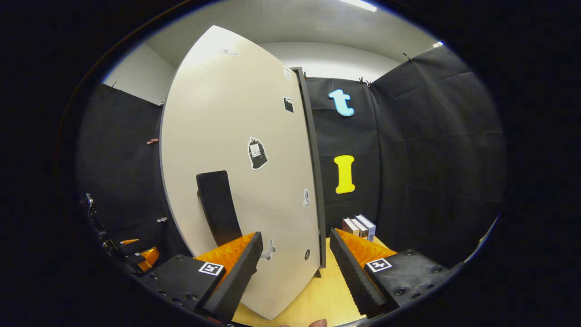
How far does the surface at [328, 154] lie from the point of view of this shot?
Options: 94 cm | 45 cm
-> 94 cm
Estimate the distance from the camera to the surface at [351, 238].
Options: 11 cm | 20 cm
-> 11 cm
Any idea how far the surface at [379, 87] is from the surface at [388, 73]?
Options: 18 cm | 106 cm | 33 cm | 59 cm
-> 18 cm
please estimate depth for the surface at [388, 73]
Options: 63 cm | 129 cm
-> 63 cm
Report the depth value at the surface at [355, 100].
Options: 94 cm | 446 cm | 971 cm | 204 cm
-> 94 cm
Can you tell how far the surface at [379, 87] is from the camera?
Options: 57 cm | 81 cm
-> 81 cm
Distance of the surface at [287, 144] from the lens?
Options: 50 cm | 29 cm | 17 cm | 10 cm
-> 29 cm
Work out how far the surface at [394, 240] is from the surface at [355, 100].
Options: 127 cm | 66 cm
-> 127 cm
